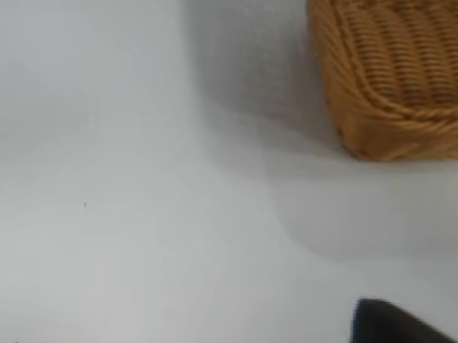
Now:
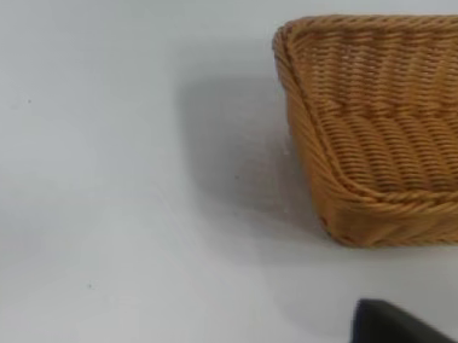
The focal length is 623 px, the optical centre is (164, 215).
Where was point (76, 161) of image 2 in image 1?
[68, 57]
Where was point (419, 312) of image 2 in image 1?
[434, 232]
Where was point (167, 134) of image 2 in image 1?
[169, 26]
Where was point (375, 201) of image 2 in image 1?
[401, 118]
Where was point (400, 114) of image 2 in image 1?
[432, 6]
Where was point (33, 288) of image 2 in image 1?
[23, 202]
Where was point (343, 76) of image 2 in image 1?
out of view
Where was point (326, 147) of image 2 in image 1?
[351, 53]
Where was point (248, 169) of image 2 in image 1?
[258, 69]
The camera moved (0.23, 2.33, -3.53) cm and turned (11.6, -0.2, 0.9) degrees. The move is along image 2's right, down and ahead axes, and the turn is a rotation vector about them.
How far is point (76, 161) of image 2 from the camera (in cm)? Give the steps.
Same point in image 1: (68, 57)
Lens distortion: small
Corrected for the turn = (68, 57) rotated by (-11.6, 0.2, -0.9) degrees = (72, 188)
Shift in y = 188 − 161 = 27 px
Pixels from centre = 188 − 215 = -27 px
Depth = (focal length × move down − pixels from centre × move ahead) ÷ shift = (623 × 2.33 − (-27) × (-3.53)) ÷ 27 = (1451.59 − 95.31) ÷ 27 = 1356.28 ÷ 27 = 50.2 cm
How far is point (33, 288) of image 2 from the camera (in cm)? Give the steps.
Same point in image 1: (23, 202)
Lens distortion: small
Corrected for the turn = (23, 202) rotated by (-11.6, 0.2, -0.9) degrees = (24, 332)
Shift in y = 332 − 288 = 44 px
Pixels from centre = 332 − 215 = 117 px
Depth = (focal length × move down − pixels from centre × move ahead) ÷ shift = (623 × 2.33 − 117 × (-3.53)) ÷ 44 = (1451.59 − (-413.01)) ÷ 44 = 1864.6 ÷ 44 = 42.4 cm
